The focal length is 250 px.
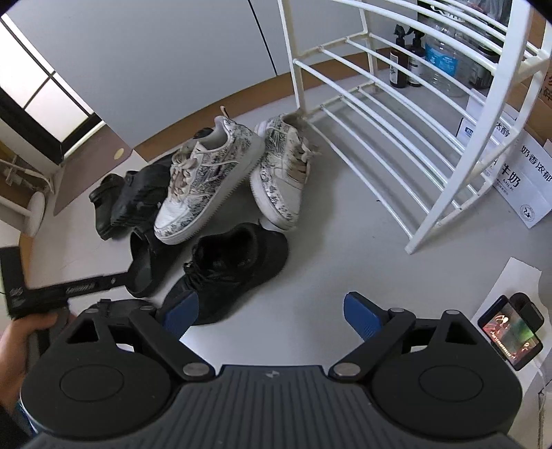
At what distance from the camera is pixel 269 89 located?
0.663 metres

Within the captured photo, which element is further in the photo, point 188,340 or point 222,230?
point 222,230

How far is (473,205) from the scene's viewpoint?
1.449 feet

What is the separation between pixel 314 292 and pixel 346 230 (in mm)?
141

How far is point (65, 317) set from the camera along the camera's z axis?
0.620 metres

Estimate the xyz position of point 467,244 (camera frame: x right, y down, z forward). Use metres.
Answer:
(0.417, 0.022, 0.421)

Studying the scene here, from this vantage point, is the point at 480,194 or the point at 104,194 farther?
the point at 104,194

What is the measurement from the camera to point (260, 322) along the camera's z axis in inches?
19.04

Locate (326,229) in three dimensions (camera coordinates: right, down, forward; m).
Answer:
(0.116, -0.008, 0.518)

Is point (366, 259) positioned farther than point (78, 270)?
No

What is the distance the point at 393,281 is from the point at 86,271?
2.910 feet

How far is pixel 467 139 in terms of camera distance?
0.432 meters

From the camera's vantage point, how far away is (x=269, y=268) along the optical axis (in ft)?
1.547

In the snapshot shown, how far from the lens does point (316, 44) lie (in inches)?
21.43

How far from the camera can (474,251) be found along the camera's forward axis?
411 millimetres

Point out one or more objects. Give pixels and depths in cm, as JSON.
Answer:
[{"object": "grey floor", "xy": [345, 249], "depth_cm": 49.3}]

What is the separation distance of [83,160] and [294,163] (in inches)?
44.05

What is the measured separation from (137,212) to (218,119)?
29.8cm
